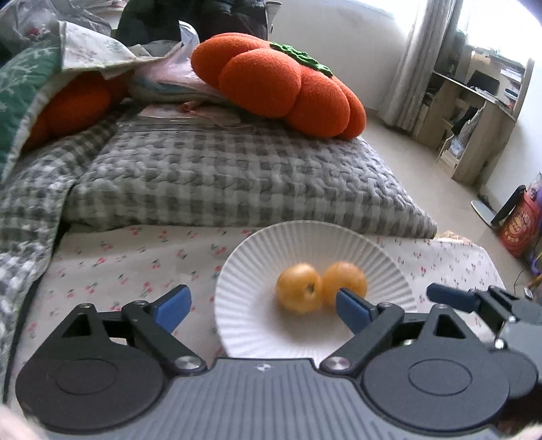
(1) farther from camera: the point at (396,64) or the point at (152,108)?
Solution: point at (396,64)
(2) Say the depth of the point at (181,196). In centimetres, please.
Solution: 30.9
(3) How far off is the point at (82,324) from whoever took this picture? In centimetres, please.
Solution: 7.7
